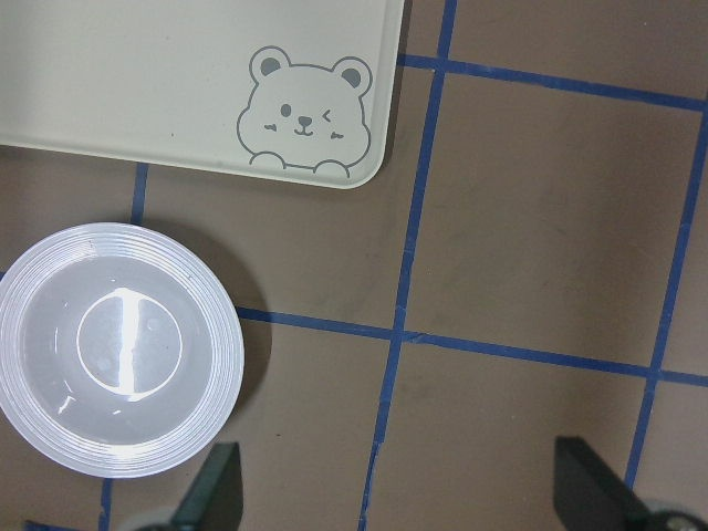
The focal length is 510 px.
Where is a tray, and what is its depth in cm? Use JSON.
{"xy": [269, 89], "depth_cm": 43.8}
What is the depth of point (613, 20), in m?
0.434
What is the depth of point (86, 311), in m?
0.451
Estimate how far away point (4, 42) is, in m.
0.433
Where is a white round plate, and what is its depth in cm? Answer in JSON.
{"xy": [122, 342], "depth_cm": 45.7}
